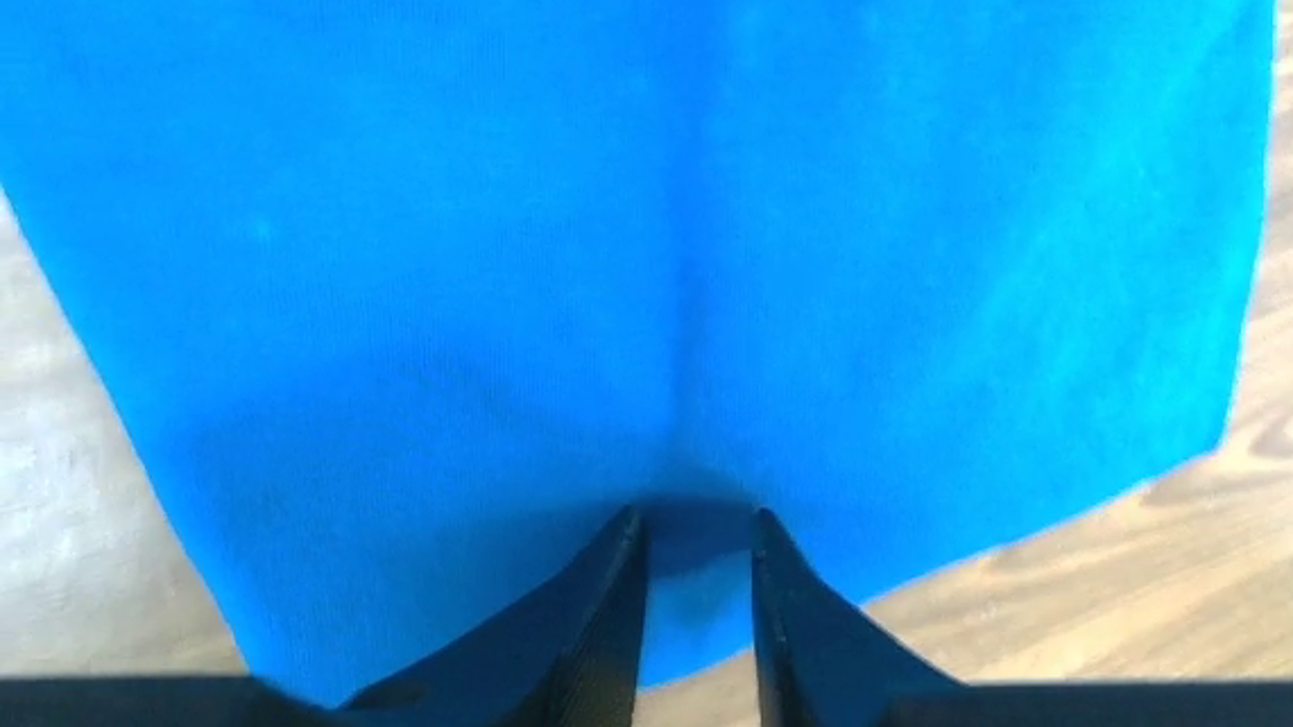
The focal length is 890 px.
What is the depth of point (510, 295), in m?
0.130
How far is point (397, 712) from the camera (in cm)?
6.7
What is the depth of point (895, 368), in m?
0.159
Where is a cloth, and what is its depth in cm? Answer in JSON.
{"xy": [476, 207], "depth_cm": 12.4}
